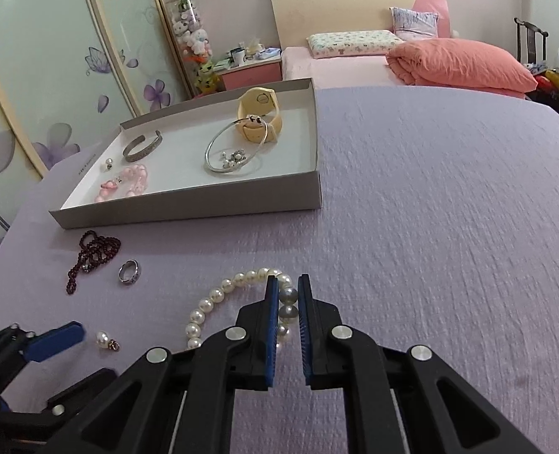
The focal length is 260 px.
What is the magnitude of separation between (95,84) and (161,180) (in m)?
1.293

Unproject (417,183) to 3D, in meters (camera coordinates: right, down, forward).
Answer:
(0.113, -0.035, 0.187)

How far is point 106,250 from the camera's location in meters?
0.202

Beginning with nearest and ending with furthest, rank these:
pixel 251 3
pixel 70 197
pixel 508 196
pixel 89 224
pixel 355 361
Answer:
pixel 355 361, pixel 508 196, pixel 89 224, pixel 70 197, pixel 251 3

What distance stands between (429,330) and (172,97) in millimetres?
2154

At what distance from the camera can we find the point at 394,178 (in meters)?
0.196

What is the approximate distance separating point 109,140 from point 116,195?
0.497 feet

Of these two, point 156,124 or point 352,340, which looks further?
point 156,124

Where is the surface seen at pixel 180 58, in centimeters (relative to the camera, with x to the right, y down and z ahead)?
(-86.5, -142.9, 173.0)

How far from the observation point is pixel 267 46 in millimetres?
1731

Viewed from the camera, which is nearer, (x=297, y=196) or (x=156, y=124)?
(x=297, y=196)

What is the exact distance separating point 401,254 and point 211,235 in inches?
5.36

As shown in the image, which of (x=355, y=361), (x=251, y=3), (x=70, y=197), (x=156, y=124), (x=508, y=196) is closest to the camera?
(x=355, y=361)

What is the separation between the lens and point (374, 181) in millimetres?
197

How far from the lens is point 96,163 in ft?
1.020

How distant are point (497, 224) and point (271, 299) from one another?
17.8 centimetres

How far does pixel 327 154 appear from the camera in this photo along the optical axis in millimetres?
232

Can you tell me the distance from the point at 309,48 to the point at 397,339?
2054 mm

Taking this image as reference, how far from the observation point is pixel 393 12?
130.0cm

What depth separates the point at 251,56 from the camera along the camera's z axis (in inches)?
64.67

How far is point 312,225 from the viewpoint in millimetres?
180

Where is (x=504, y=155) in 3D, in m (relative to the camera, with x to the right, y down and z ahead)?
(0.240, -0.074, 0.188)

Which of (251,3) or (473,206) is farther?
(251,3)
